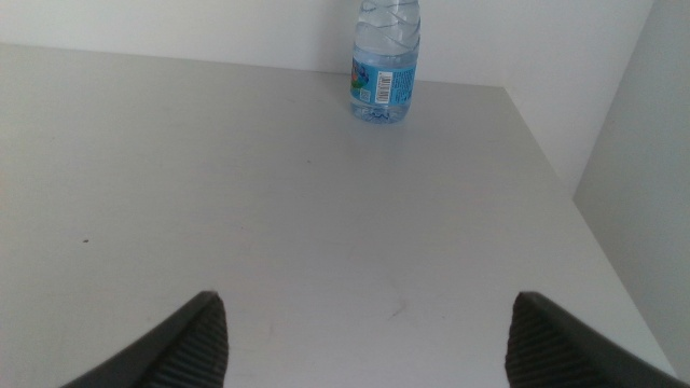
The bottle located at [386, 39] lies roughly 15.7 in from the fingertips.
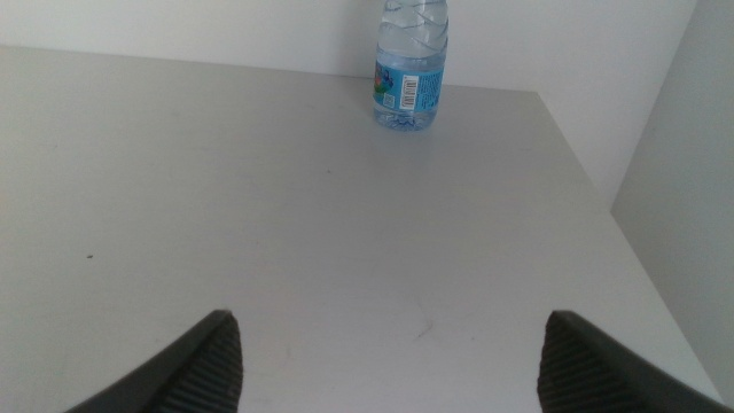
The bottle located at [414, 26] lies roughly 15.7 in from the fingertips.
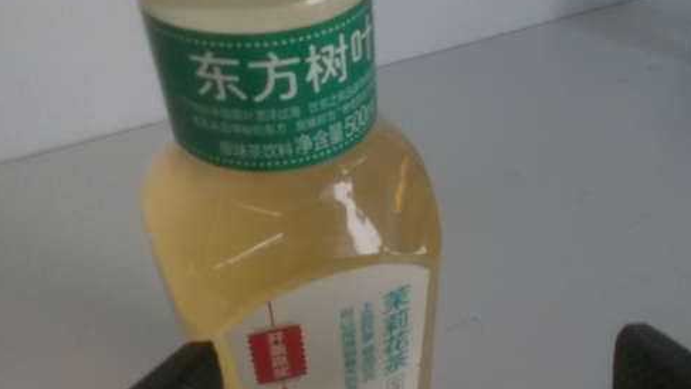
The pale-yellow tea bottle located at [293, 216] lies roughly 1.9 in from the fingertips.
